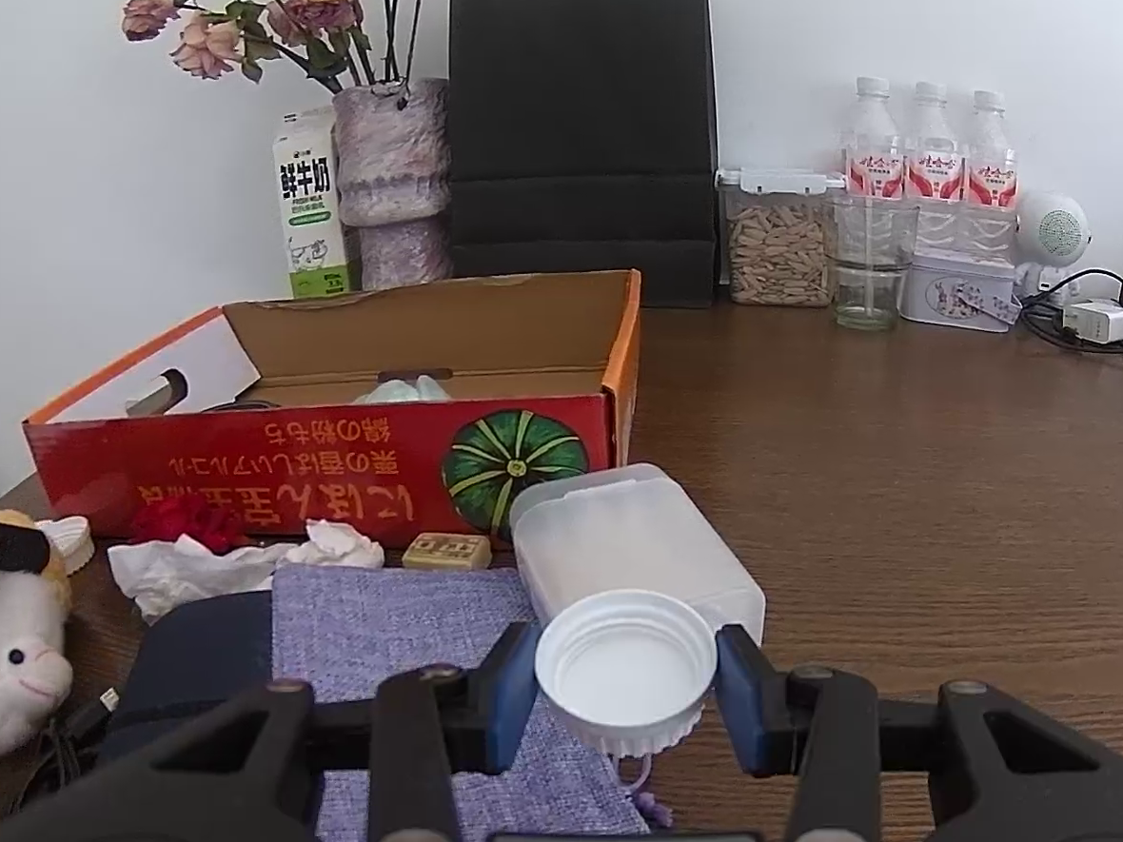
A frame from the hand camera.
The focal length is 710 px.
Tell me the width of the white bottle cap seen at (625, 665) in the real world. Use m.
0.030
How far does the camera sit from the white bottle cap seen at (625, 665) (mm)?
122
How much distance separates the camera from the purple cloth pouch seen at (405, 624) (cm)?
23.2
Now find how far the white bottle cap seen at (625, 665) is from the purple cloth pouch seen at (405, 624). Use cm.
13.5
